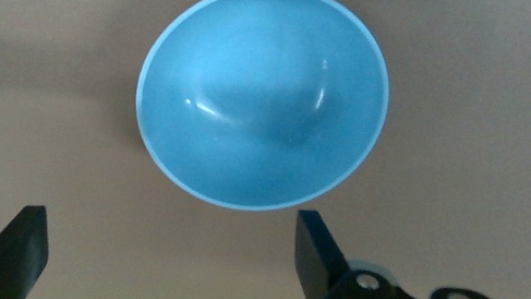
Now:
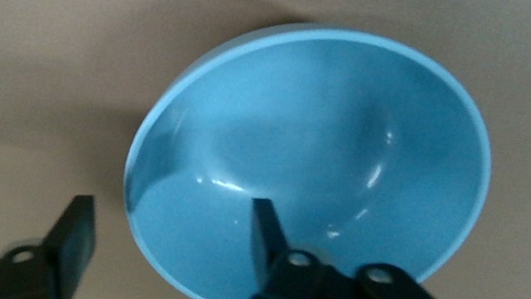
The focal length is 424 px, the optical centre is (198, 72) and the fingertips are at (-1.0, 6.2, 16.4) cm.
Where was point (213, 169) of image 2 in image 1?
[202, 103]
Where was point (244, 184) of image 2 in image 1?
[227, 116]
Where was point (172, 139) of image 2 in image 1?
[170, 81]
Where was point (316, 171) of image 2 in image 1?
[279, 102]
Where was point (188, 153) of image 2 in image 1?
[183, 92]
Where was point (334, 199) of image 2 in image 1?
[292, 120]
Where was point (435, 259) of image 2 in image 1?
[357, 156]
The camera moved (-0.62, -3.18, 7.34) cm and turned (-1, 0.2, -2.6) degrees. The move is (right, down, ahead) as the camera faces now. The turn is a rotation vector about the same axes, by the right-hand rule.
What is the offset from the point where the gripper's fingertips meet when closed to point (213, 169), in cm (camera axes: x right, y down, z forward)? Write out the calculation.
Same point in image 1: (202, 103)
Lens distortion: small
With the camera's turn undone = (202, 103) rotated by (1, -0.2, 2.6) degrees = (199, 96)
Parallax in y = 96 - 169 = -73 px
Pixels from centre = 96 - 72 = 24 px
Depth = (focal length * move down - pixels from centre * move ahead) / parallax = (424 * (-3.18) - 24 * 7.34) / (-73) = (-1348.32 - 176.16) / (-73) = -1524.48 / (-73) = 20.9 cm
Right of the camera = (x - centre x) * depth / focal length = (213 - 198) * 20.9 / 424 = 0.7 cm
Down from the camera = (y - centre y) * depth / focal length = (169 - 72) * 20.9 / 424 = 4.8 cm
From the fingertips = (right, down, depth) - fingertips = (0.7, 4.8, 20.9) - (-1.0, 6.2, 16.4) = (1.7, -1.4, 4.5) cm
Would the fingertips close on that exact spot? no
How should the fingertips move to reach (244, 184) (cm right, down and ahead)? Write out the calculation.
Same point in image 1: (227, 116)
Lens distortion: small
With the camera's turn undone = (227, 116) rotated by (1, -0.2, 2.6) degrees = (224, 110)
Parallax in y = 110 - 184 = -74 px
Pixels from centre = 110 - 72 = 38 px
Depth = (focal length * move down - pixels from centre * move ahead) / parallax = (424 * (-3.18) - 38 * 7.34) / (-74) = (-1348.32 - 278.92) / (-74) = -1627.24 / (-74) = 22.0 cm
Right of the camera = (x - centre x) * depth / focal length = (244 - 198) * 22.0 / 424 = 2.4 cm
Down from the camera = (y - centre y) * depth / focal length = (184 - 72) * 22.0 / 424 = 5.8 cm
From the fingertips = (right, down, depth) - fingertips = (2.4, 5.8, 22.0) - (-1.0, 6.2, 16.4) = (3.4, -0.4, 5.6) cm
Would the fingertips close on that exact spot? no
